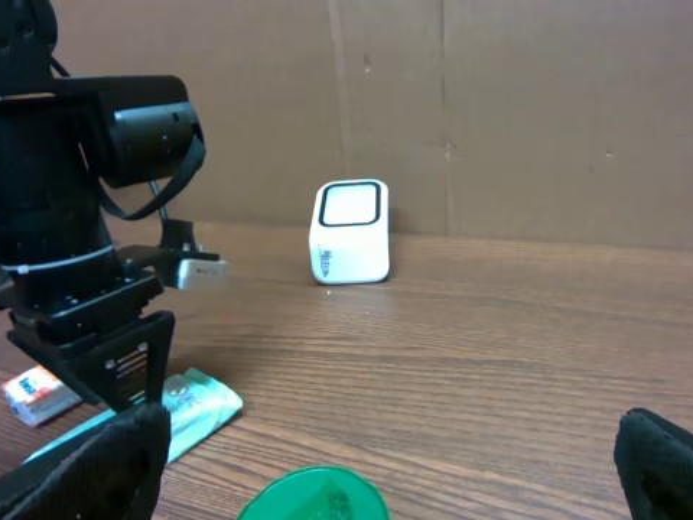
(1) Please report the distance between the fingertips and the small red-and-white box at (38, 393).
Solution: Close to 39.0 centimeters.
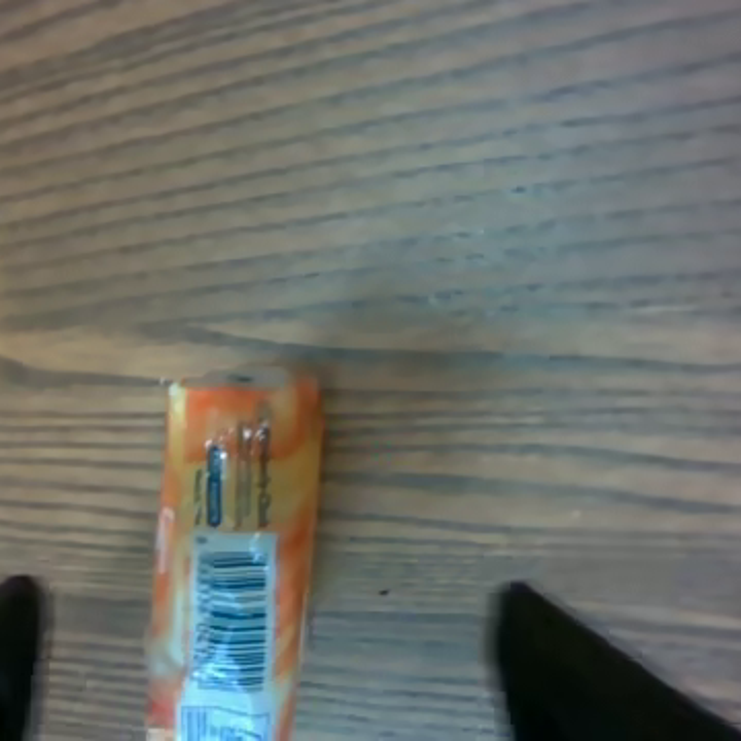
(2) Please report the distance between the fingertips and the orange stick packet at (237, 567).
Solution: Close to 2.5 centimeters.
